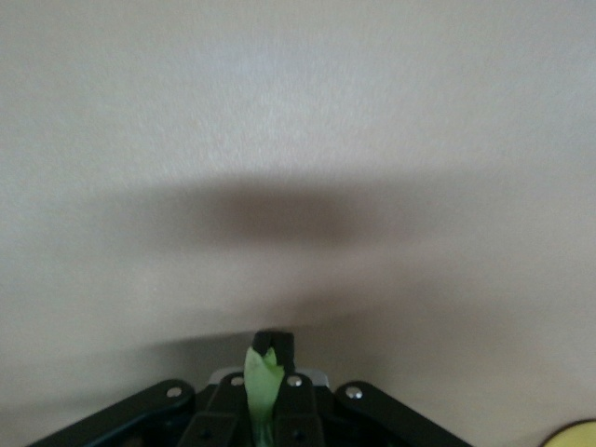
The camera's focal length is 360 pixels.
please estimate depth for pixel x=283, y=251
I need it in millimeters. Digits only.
155

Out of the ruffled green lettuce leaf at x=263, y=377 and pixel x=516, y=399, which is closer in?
ruffled green lettuce leaf at x=263, y=377

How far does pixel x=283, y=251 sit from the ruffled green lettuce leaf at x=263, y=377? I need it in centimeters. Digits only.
5.2

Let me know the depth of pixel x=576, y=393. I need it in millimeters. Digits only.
169

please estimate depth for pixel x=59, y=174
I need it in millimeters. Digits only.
147

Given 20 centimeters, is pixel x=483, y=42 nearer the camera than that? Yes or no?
Yes

